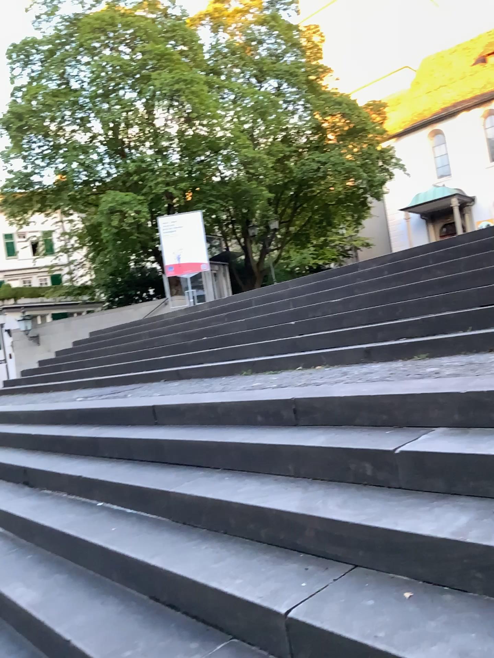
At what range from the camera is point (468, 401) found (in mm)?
2084

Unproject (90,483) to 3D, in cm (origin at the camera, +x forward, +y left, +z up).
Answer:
(327, 93, -96)

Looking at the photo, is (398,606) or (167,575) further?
(167,575)

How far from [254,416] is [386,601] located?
1.53 m

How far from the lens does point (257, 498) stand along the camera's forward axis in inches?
84.1

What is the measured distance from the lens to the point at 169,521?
8.18 feet

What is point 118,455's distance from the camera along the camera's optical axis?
3.48 m

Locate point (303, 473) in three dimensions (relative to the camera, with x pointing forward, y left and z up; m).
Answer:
(2.30, -0.24, -0.64)

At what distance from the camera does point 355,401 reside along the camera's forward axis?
2.53m

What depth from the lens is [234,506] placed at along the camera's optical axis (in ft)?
7.14

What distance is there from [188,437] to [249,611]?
148 centimetres

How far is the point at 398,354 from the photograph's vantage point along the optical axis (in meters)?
3.84

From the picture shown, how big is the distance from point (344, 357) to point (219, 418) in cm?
162

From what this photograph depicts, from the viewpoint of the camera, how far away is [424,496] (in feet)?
5.94

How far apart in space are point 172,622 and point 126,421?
2153 mm

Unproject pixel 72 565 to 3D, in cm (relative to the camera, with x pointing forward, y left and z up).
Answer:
(257, 82, -115)

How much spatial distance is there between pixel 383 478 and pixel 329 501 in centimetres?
25

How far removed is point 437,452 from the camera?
6.09ft

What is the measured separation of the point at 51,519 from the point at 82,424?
1.38 metres
